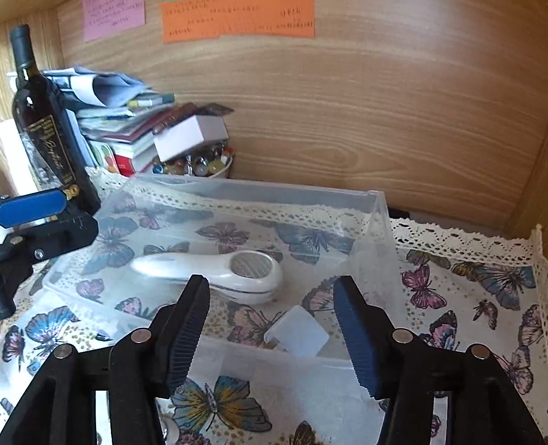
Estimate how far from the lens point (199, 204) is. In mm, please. 322 mm
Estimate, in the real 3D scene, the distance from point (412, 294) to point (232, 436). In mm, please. 198 mm
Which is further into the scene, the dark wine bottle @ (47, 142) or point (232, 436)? The dark wine bottle @ (47, 142)
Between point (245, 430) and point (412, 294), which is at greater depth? Point (412, 294)
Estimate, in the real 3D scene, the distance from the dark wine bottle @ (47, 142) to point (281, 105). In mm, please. 296 mm
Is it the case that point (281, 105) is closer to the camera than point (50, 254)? Nope
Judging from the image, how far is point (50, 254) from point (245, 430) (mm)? 164 mm
